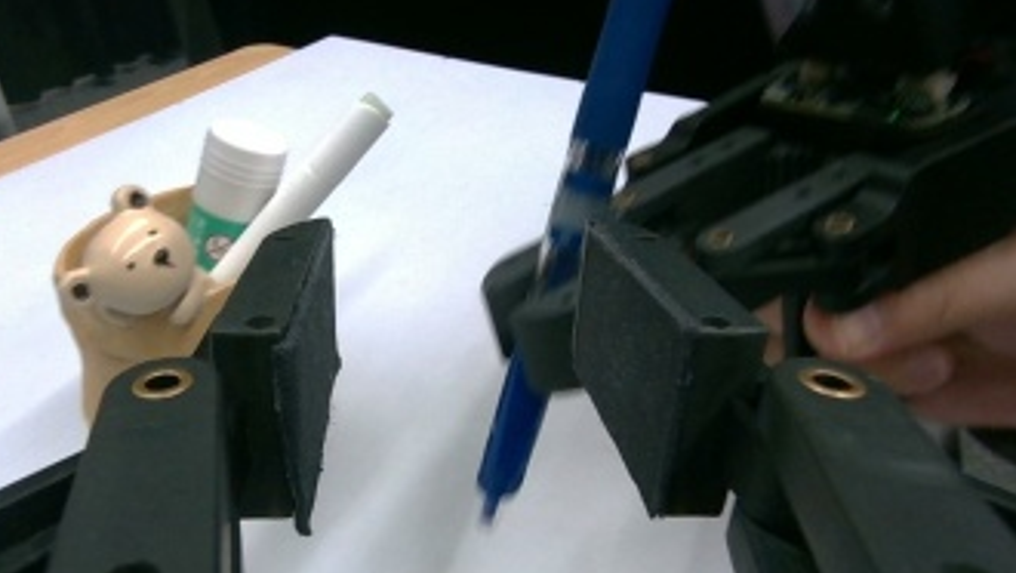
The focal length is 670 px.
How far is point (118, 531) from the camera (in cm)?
5.6
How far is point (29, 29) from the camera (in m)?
2.103
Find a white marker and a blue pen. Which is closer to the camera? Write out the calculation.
White marker: pixel (315, 177), depth ≈ 20.1 cm
Blue pen: pixel (524, 408), depth ≈ 15.3 cm
Compare the depths: 15.3 < 20.1
Closer: blue pen
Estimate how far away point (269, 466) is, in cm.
8.6
